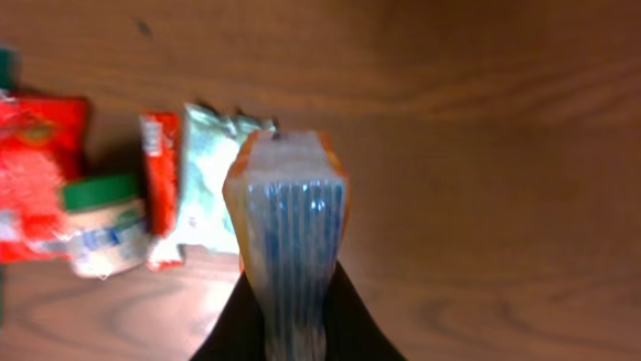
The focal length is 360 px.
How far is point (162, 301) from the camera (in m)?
0.37
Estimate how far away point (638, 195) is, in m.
0.34
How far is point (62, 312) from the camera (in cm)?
37.7
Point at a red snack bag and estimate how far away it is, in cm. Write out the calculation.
Pixel: (29, 128)
Edge pixels: (24, 96), (39, 258)
Size in the image = sqrt((39 - 24)**2 + (258 - 96)**2) = 163 px
True size ~ 15.7 cm
Depth = focal length * true size / size in the image = 360 * 15.7 / 163 = 34.7 cm
